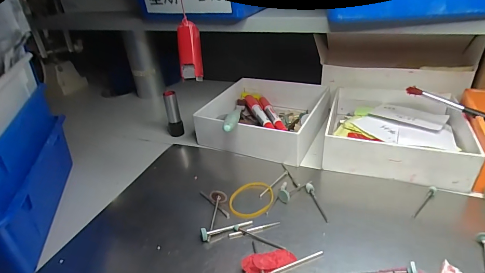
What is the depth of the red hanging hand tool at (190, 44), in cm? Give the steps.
Opposite edges: (184, 15), (191, 78)
True size parallel to the image plane ~ 5.2 cm
Apparent size = sqrt((191 - 184)**2 + (78 - 15)**2) = 63 px
Focal length ~ 300 px
Depth = focal length * true size / apparent size = 300 * 5.2 / 63 = 24.8 cm
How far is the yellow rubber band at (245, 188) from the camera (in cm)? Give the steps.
Opposite edges: (228, 200), (274, 200)
True size parallel to the image plane ~ 4.3 cm
Apparent size = 274 - 228 = 46 px
Depth = focal length * true size / apparent size = 300 * 4.3 / 46 = 28.0 cm
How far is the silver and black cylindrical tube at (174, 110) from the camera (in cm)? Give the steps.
Opposite edges: (169, 89), (177, 137)
True size parallel to the image plane ~ 6.2 cm
Apparent size = sqrt((177 - 169)**2 + (137 - 89)**2) = 49 px
Depth = focal length * true size / apparent size = 300 * 6.2 / 49 = 38.0 cm
